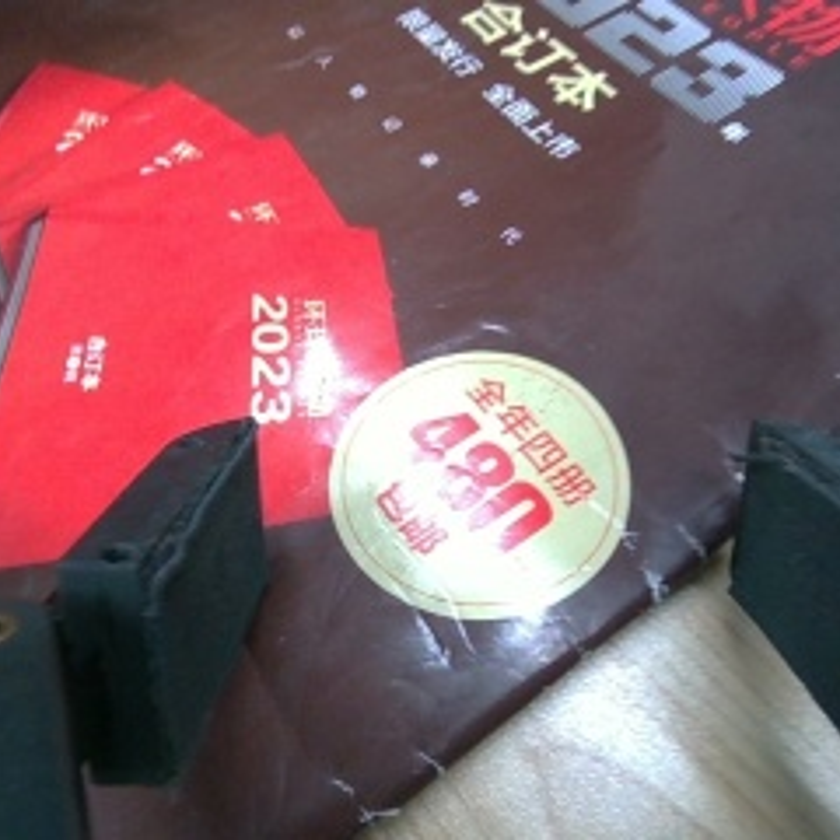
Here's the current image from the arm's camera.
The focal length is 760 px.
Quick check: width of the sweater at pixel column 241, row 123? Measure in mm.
no sweater in this image
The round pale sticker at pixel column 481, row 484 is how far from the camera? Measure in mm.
about 110 mm
